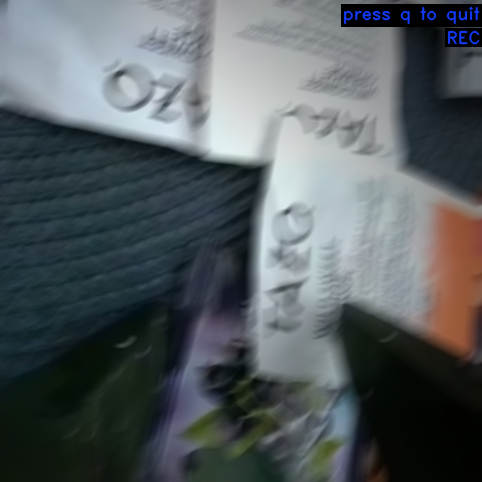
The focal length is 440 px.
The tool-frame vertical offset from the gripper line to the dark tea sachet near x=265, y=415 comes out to 2.3 cm down.
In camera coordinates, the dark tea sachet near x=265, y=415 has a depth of 11.0 cm.
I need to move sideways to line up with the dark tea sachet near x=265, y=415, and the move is 0.5 cm to the right.
